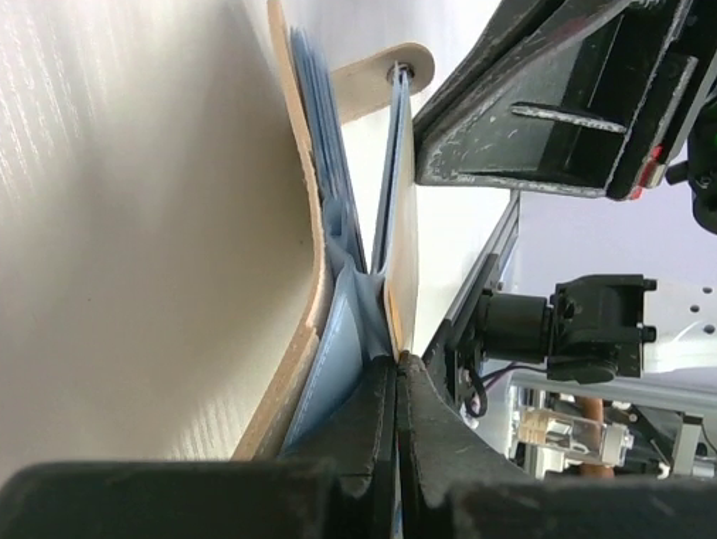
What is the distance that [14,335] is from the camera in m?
0.102

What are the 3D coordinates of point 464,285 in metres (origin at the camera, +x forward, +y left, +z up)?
(0.479, -0.093, -0.014)

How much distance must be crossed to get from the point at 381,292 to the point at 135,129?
6.4cm

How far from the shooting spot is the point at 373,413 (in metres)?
0.099

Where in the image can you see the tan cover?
[316,260]

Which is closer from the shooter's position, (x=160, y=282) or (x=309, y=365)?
(x=309, y=365)

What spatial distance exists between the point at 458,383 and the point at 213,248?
0.327 meters

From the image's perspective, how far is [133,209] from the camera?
0.126 m

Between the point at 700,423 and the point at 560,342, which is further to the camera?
the point at 700,423

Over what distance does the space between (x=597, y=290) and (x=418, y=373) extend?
37.4 centimetres

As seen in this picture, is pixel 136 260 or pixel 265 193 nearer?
pixel 136 260

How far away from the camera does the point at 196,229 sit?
5.73 inches

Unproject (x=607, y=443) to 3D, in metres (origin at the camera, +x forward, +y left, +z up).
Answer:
(0.926, -0.436, -0.304)

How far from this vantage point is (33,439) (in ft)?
0.350

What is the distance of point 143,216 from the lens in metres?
0.129

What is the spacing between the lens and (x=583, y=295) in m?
0.456

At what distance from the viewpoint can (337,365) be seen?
10.6 cm

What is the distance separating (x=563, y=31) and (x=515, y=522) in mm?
158
